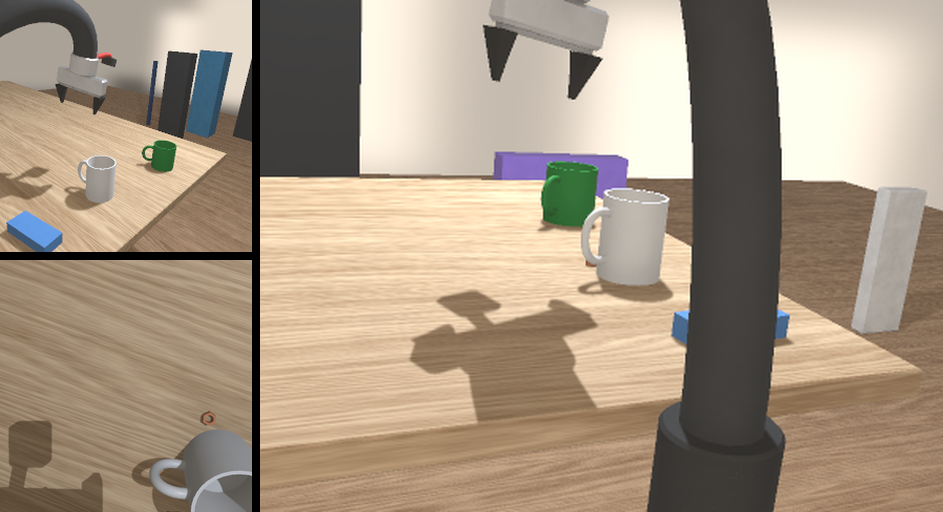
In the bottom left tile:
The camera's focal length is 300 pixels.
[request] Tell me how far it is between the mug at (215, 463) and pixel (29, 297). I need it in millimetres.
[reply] 260 millimetres.
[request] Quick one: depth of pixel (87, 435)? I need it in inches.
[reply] 13.9 inches.
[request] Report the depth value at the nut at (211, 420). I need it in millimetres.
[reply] 329 millimetres.
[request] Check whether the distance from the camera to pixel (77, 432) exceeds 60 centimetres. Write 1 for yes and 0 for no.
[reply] 0
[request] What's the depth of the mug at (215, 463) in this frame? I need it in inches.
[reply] 10.2 inches.
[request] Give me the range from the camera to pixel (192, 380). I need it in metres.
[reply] 0.327 metres.
